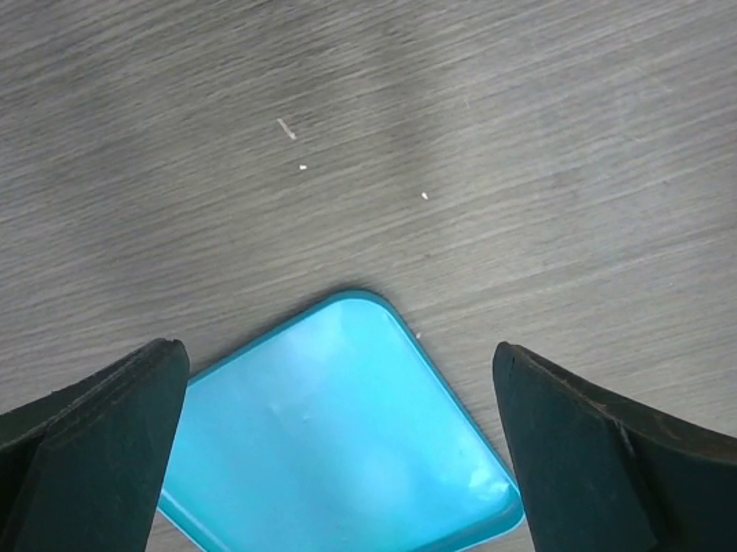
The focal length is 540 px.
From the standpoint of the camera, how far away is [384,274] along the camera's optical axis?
25.8cm

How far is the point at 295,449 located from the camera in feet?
0.99

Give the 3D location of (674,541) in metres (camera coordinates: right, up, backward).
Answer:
(0.040, -0.034, -0.069)

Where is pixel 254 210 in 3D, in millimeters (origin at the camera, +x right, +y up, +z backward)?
(-52, 30, -244)

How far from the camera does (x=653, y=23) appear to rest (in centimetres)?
21.3

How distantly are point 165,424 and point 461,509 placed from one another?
243 millimetres

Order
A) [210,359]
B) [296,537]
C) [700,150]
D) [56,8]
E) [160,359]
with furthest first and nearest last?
1. [296,537]
2. [210,359]
3. [700,150]
4. [56,8]
5. [160,359]

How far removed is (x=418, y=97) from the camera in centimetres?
22.4

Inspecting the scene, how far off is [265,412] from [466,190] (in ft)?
0.52

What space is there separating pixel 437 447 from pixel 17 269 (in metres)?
0.24

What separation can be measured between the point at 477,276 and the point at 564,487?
0.16m

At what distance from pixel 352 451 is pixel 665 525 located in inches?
9.67

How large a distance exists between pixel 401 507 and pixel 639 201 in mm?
216

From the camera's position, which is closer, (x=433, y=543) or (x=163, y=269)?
(x=163, y=269)

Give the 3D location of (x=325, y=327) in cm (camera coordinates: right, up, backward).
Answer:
(-2.2, -2.6, -26.7)

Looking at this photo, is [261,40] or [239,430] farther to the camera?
[239,430]

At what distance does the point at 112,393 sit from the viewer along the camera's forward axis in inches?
3.96

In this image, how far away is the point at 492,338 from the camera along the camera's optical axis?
0.27 meters

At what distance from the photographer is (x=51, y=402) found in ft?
0.30

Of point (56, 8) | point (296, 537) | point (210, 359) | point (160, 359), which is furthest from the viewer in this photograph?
point (296, 537)

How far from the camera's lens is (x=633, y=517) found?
0.257 feet

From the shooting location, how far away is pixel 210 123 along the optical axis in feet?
0.75

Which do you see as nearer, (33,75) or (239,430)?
(33,75)
